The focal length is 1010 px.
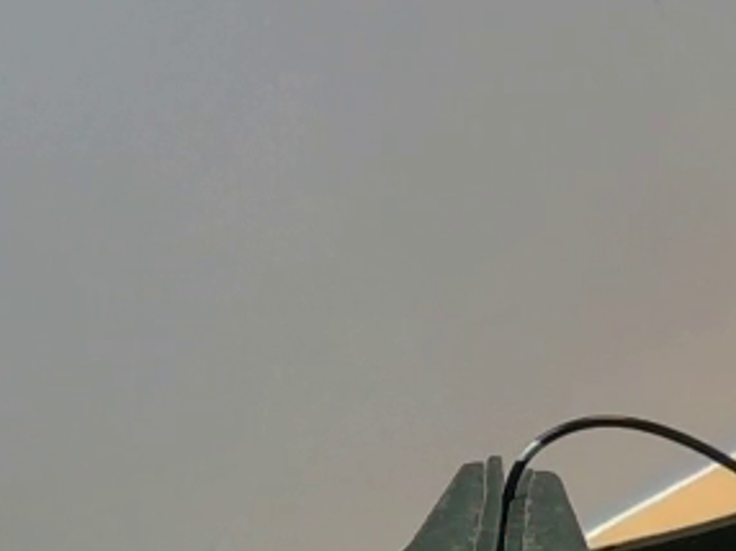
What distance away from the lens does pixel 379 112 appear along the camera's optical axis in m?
0.65

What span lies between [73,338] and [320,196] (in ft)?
0.57

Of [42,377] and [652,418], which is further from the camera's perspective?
[652,418]

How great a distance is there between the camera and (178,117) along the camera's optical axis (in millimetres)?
638

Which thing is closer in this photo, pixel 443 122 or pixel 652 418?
pixel 443 122

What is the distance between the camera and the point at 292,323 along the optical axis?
668mm

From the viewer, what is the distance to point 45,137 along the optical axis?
2.076 ft

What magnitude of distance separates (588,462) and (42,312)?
0.37m

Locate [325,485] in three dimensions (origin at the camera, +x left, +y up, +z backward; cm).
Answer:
(2.8, -14.3, -69.1)

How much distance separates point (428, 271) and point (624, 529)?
9.11 inches

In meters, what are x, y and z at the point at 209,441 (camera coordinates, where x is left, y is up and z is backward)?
(0.101, -0.109, -0.677)

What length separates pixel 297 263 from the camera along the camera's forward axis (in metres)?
0.66

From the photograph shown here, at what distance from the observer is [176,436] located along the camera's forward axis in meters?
0.67

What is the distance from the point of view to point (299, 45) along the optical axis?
637mm

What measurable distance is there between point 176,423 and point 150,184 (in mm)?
152

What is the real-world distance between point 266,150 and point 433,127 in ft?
0.34

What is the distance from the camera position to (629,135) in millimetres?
667

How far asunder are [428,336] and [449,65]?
6.87 inches

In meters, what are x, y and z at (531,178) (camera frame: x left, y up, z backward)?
(-0.108, 0.064, -0.666)

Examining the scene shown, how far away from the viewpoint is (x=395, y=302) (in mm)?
672
